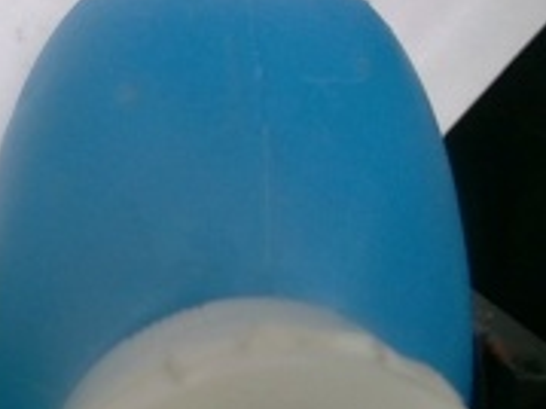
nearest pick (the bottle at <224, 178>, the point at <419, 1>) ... The bottle at <224, 178>.
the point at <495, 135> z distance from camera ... 52 centimeters.
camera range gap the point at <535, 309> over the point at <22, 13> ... 23 centimeters.
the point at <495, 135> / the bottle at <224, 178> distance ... 48 centimeters.
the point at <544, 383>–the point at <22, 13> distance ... 29 centimeters.
